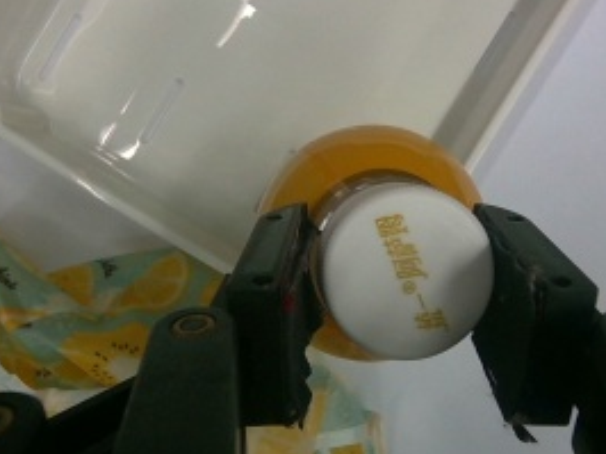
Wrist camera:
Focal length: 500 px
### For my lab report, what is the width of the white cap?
0.031 m

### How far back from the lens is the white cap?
0.089 m

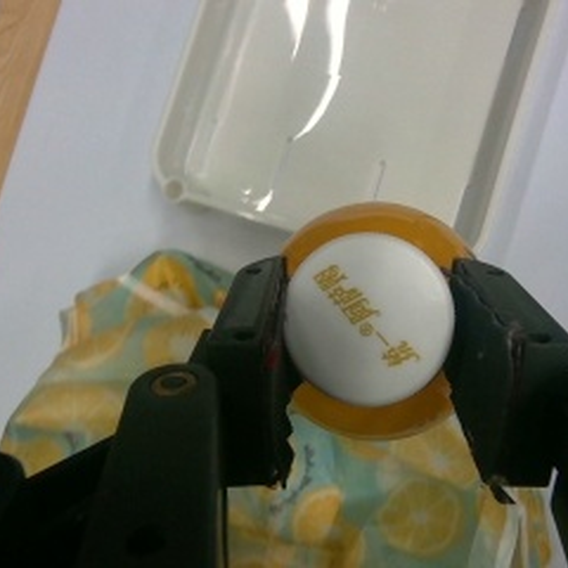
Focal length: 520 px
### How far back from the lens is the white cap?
0.092 m

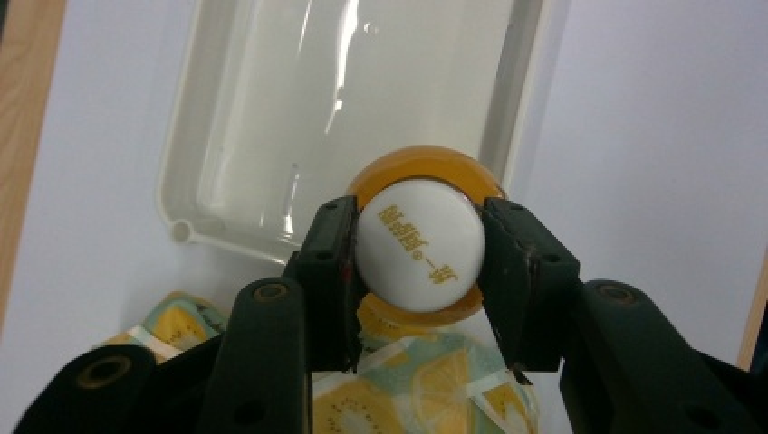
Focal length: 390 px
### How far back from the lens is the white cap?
0.094 m

